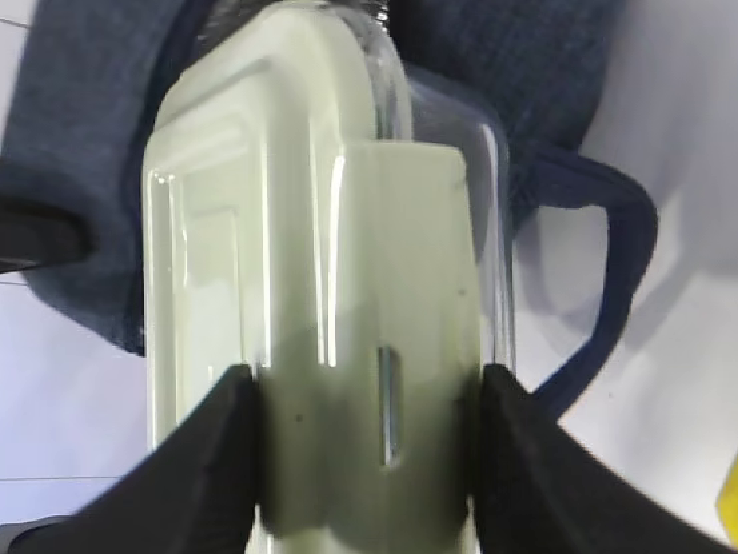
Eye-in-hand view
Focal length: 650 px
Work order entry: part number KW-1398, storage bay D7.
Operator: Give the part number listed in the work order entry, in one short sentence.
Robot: The part number is KW-1398.
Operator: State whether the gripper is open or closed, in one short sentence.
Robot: The gripper is open, with its fingers apart on either side of the container.
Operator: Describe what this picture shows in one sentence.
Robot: A pale green lidded plastic container with a clear body sits between the black fingers of a gripper, with a dark blue fabric item and its strap on a white surface behind it.
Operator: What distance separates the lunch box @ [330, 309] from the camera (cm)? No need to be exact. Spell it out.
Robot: ten centimetres
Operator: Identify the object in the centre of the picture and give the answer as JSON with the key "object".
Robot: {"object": "pale green lidded plastic container"}
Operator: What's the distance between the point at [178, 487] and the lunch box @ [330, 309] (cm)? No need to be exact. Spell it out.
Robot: three centimetres
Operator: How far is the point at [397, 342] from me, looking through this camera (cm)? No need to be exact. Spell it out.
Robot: nine centimetres
